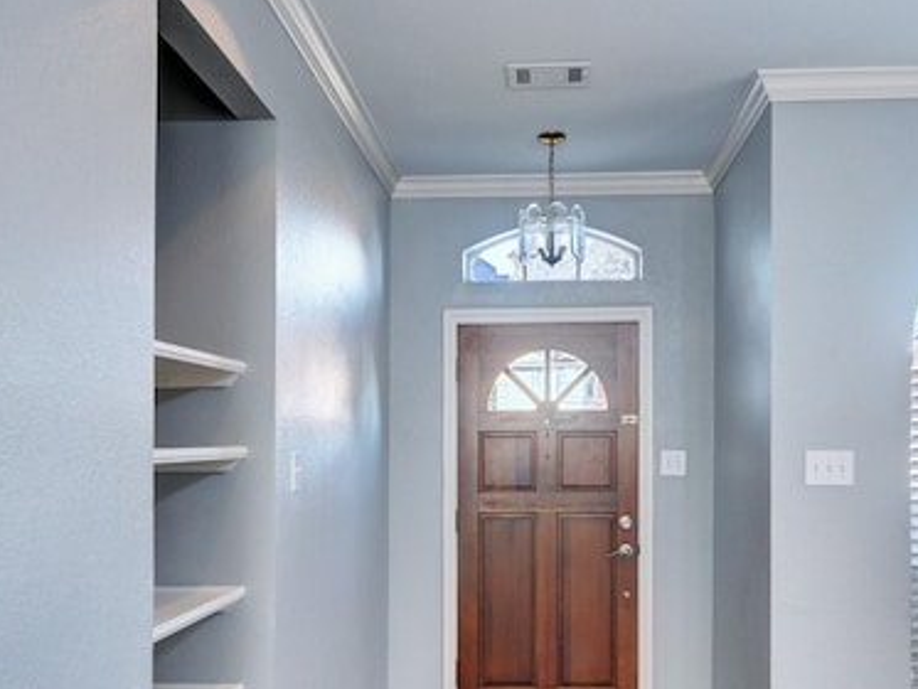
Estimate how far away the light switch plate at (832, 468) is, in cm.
274.4
